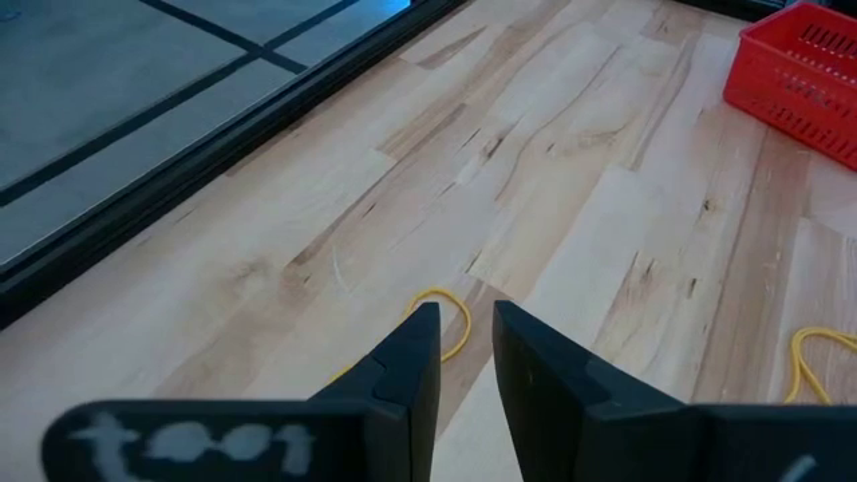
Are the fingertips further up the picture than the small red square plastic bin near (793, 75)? no
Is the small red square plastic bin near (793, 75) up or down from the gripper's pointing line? up
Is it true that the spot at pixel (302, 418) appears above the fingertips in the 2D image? no
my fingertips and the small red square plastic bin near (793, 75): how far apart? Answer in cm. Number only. 38.2
